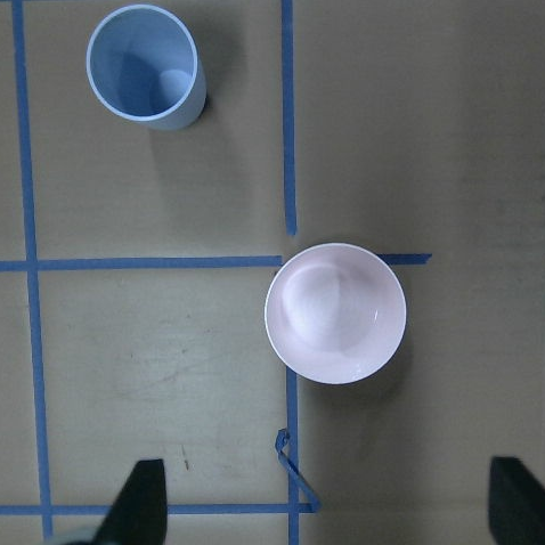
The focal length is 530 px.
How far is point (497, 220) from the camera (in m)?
0.477
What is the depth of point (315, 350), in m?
0.483
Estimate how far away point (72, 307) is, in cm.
48.8
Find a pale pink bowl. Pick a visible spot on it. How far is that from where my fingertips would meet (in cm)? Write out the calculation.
Where the fingertips would meet: at (330, 462), depth ≈ 16.0 cm
Pale pink bowl: at (334, 314), depth ≈ 48.4 cm
Forward = object depth - fingertip depth = 48.4 - 16.0 = 32.4 cm
Right of the fingertips ≈ 2.8 cm
Down from the fingertips ≈ -1.9 cm
Straight-line distance = √(forward² + right² + down²) = √(32.4² + 2.8² + (-1.9)²) = 32.6 cm
